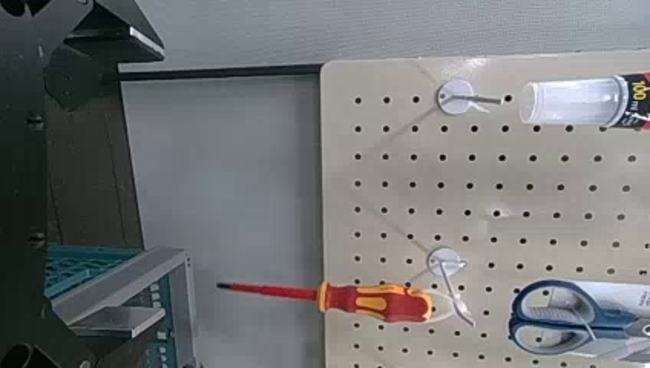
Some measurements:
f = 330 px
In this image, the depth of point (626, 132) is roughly 30.8 centimeters.
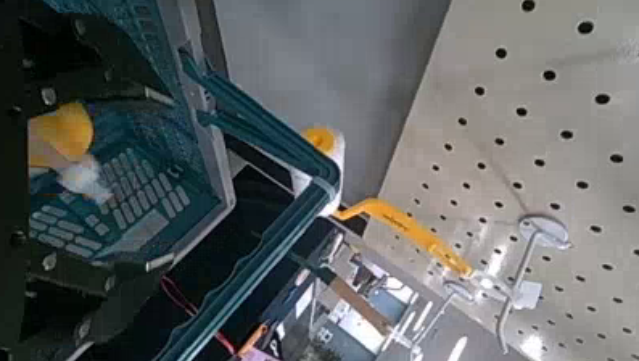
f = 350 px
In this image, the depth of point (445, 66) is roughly 23.2 centimeters.
